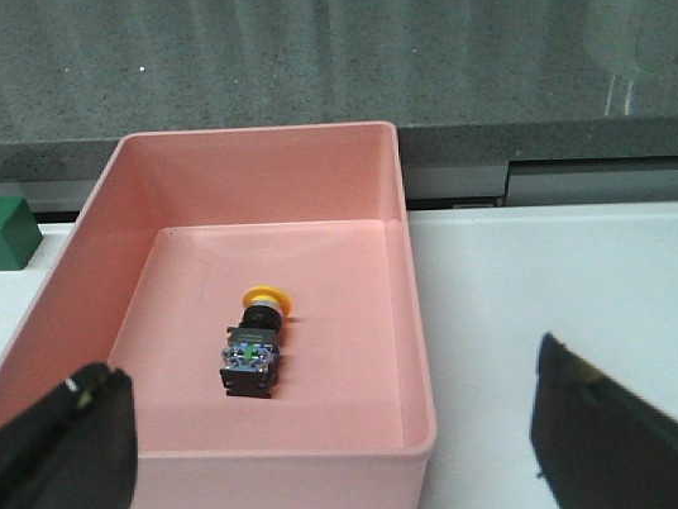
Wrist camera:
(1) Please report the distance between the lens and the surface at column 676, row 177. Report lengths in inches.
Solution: About 23 inches
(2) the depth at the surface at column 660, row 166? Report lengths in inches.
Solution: About 23 inches
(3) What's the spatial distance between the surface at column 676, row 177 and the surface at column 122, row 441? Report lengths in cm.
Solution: About 59 centimetres
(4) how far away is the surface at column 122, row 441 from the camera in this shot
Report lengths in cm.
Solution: About 11 centimetres
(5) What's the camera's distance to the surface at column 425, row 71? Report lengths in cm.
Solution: About 62 centimetres
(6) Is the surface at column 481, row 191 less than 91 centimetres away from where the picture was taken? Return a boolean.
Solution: True
